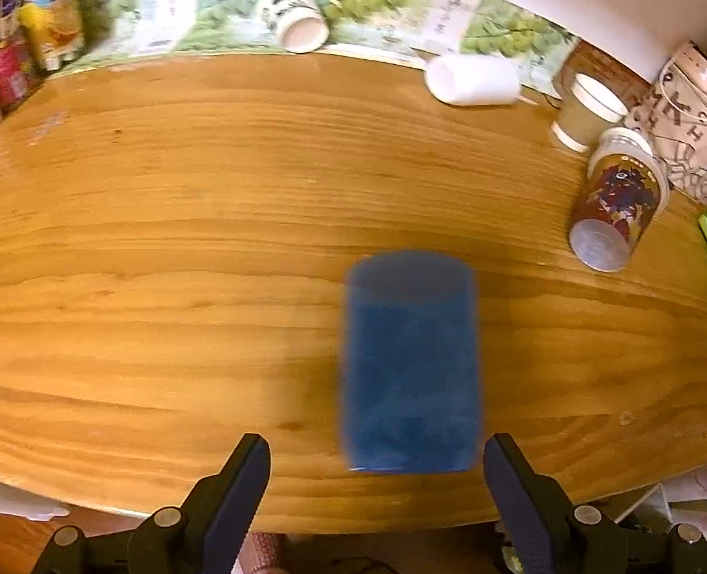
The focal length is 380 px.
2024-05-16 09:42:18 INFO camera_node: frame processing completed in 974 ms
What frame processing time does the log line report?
The log line reports a frame processing time of 974 ms.
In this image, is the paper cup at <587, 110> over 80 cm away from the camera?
No.
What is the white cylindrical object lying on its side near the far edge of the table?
It appears to be a white cup.
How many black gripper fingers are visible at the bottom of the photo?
Two black gripper fingers are visible.
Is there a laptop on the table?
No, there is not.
